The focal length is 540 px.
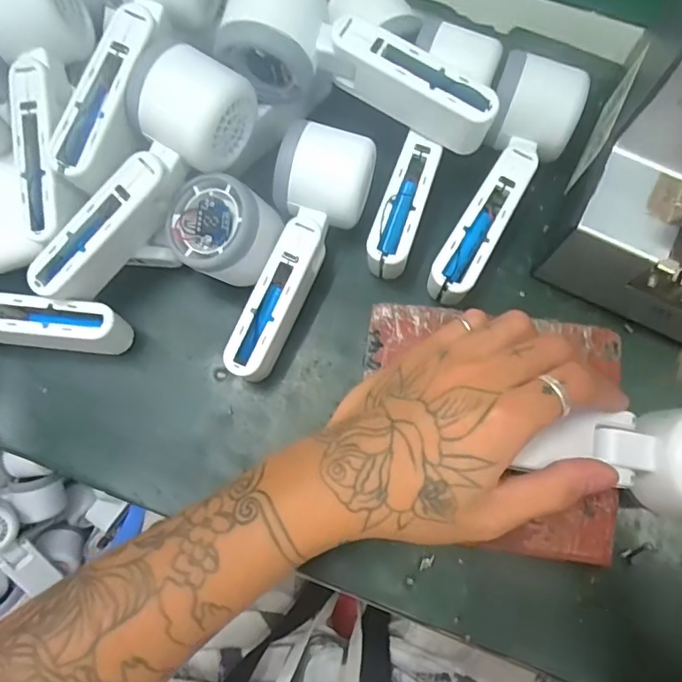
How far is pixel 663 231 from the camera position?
0.28 metres

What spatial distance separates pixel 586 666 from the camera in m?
0.31

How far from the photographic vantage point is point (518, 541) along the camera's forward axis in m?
0.28

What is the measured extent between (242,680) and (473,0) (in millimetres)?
536

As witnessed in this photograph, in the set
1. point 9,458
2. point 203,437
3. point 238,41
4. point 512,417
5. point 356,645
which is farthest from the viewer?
point 9,458

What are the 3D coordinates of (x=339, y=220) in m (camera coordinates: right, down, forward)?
(-0.001, -0.076, 0.342)

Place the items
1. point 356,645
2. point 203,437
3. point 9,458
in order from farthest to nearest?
point 9,458 → point 356,645 → point 203,437

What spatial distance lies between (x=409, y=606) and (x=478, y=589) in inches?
1.65

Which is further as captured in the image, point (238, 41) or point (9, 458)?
point (9, 458)

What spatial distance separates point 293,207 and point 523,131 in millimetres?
153

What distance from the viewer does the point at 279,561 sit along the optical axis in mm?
251

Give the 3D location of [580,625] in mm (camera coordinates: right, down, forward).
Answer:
(140, 166, 310)

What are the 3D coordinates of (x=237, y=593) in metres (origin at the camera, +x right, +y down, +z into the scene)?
(-0.048, 0.118, 0.251)

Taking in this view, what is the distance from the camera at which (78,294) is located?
0.33 meters

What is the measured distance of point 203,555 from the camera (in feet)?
0.82

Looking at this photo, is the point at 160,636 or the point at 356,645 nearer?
the point at 160,636

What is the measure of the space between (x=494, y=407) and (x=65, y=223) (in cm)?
25.6

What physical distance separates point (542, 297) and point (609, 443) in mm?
114

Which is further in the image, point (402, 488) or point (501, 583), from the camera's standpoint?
point (501, 583)

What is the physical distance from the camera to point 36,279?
0.31 metres

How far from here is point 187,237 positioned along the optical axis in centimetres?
32.1

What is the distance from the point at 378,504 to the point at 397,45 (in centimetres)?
24.8

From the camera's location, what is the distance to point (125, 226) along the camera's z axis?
0.31 metres
